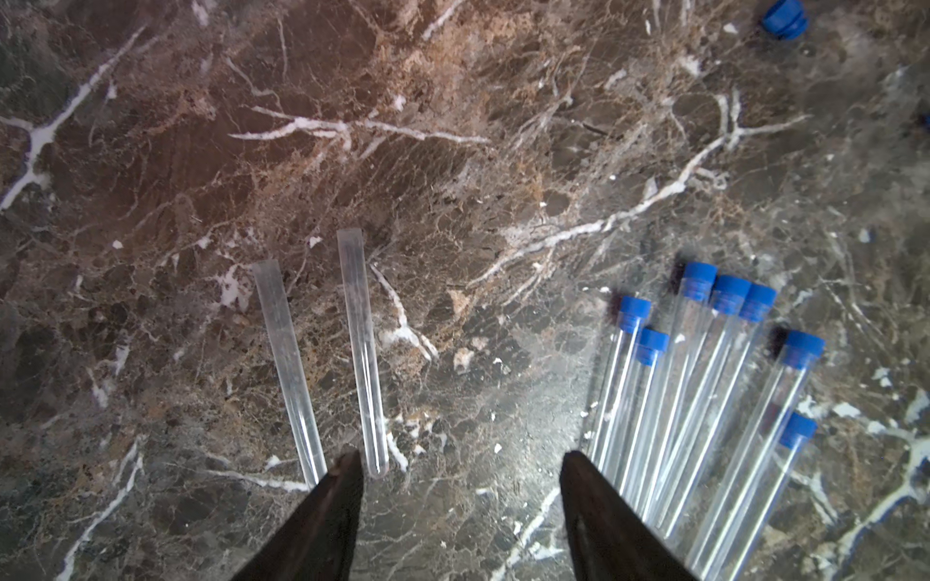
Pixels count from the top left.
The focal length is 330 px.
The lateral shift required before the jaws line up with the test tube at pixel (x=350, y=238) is 70 millimetres left.
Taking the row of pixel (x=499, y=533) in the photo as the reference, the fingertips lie above it.
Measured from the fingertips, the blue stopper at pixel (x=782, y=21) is 291 millimetres away.
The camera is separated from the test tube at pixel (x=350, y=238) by 215 millimetres.
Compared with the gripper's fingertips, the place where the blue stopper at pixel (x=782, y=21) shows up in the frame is higher.
